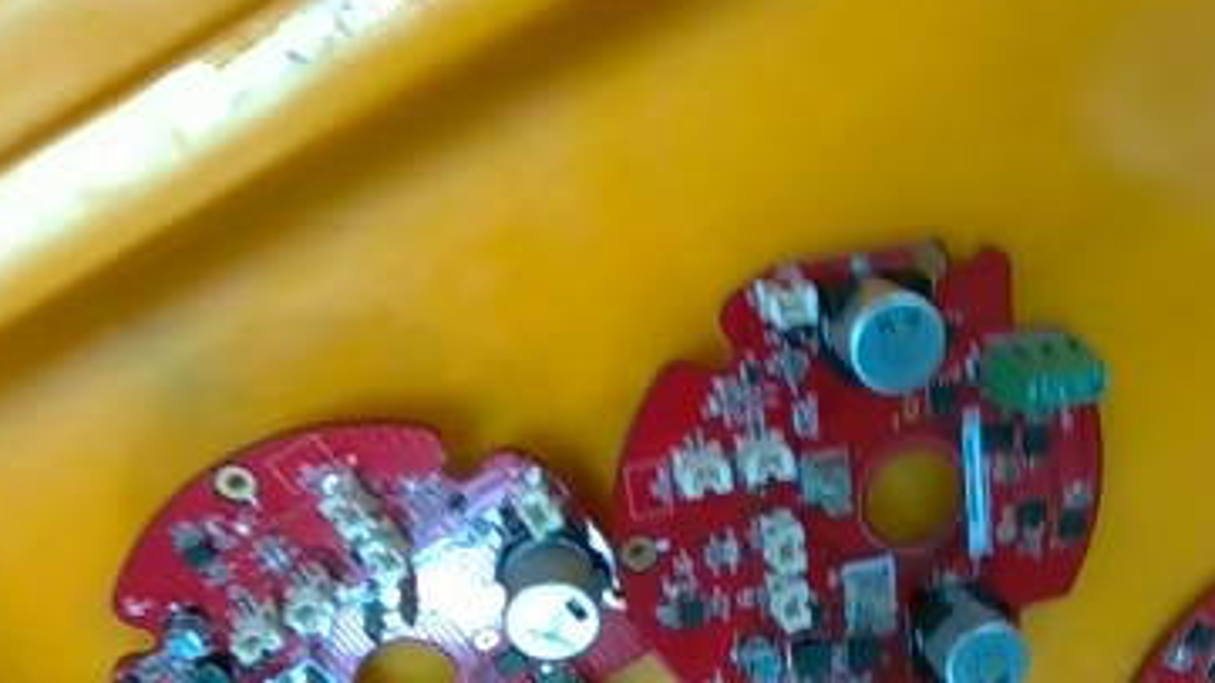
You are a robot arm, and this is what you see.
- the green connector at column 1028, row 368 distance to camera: 22.0 cm
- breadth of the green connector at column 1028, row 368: 2.0 cm
